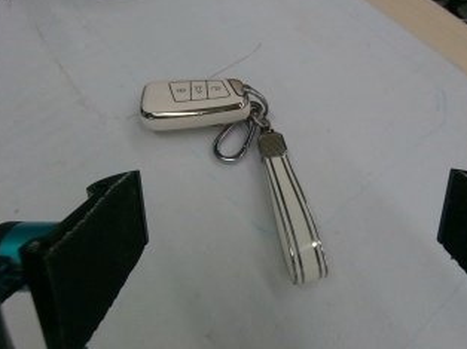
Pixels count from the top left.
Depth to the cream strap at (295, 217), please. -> The cream strap at (295, 217) is at a depth of 16.9 centimeters.
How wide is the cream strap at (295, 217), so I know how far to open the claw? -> To grasp the cream strap at (295, 217), the gripper must open about 1.8 centimeters.
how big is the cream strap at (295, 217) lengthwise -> At its longest, the cream strap at (295, 217) measures roughly 8.9 centimeters.
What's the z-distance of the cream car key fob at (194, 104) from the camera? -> The cream car key fob at (194, 104) lies at roughly 19.5 centimeters from the camera.
